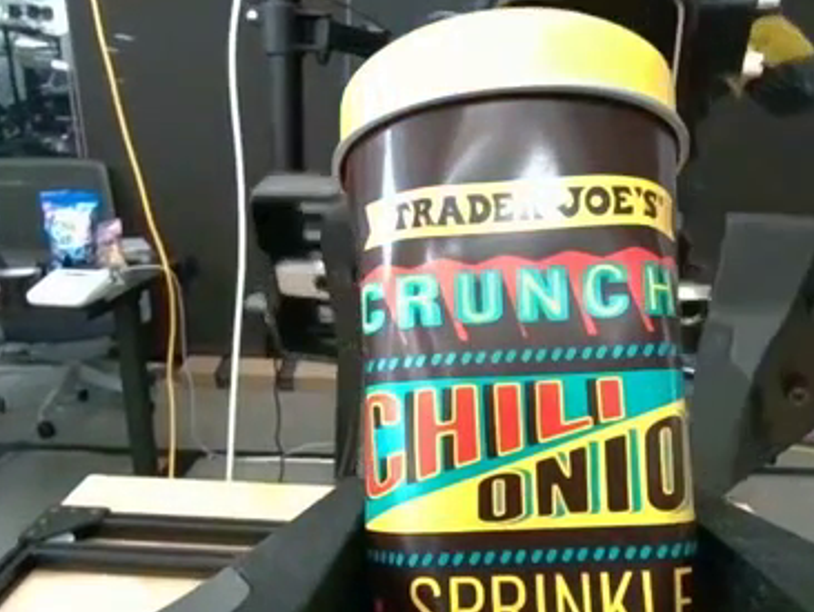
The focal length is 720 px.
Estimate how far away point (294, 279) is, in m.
0.20
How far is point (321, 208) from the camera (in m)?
0.19
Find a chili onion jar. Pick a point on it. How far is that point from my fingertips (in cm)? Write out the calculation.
Where the fingertips would meet: pixel (500, 514), depth ≈ 11.0 cm
Chili onion jar: pixel (521, 381), depth ≈ 8.1 cm
Forward = object depth - fingertip depth = 8.1 - 11.0 = -2.9 cm
Right of the fingertips ≈ 0.0 cm
Down from the fingertips ≈ -2.0 cm
Straight-line distance = √(forward² + right² + down²) = √((-2.9)² + 0.0² + (-2.0)²) = 3.5 cm
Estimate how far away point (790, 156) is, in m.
2.01
